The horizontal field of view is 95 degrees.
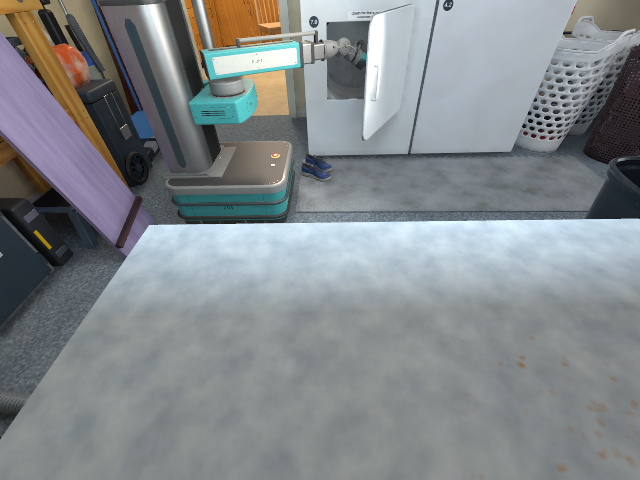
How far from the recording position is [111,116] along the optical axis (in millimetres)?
1624

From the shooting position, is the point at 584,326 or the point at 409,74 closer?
the point at 584,326

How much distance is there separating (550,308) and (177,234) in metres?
0.360

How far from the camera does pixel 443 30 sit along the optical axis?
1.550 metres

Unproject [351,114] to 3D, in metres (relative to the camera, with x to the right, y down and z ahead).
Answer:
(0.199, -0.793, 1.850)

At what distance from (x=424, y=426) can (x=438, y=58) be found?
1.937 metres

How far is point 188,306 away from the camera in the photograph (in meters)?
0.251

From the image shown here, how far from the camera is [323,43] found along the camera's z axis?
128.4cm

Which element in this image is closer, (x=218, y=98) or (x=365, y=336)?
(x=365, y=336)

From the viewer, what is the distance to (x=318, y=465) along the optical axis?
0.168 m

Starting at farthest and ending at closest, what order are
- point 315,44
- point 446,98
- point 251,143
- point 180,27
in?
point 446,98
point 251,143
point 315,44
point 180,27

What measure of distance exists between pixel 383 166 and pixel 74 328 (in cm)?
177.5

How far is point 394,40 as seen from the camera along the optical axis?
138.1 centimetres

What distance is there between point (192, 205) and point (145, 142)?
115.8cm

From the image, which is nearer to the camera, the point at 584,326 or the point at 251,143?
the point at 584,326

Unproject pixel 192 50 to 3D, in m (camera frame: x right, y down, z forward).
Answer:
(-0.533, -0.792, 1.224)

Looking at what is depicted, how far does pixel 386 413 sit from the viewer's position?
0.611 ft

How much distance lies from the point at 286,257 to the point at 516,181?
1.927 metres

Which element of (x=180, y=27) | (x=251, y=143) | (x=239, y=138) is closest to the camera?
(x=180, y=27)

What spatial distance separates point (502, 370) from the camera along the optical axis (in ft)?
0.669

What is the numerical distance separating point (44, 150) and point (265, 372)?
4.530ft

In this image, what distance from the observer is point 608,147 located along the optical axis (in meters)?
1.838

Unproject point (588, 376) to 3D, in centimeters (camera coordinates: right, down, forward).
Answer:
(18.3, 9.3, 19.9)
